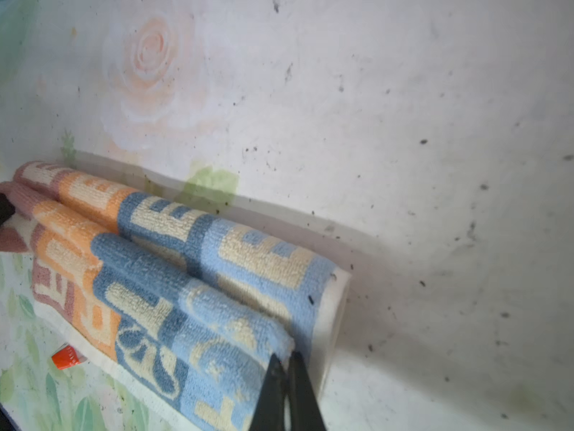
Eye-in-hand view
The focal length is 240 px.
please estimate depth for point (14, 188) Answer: 7.1in.
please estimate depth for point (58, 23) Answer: 7.8in.
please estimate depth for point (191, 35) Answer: 5.6in.
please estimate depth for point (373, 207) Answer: 4.1in.
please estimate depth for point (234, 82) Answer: 5.2in.
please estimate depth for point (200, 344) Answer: 4.3in.
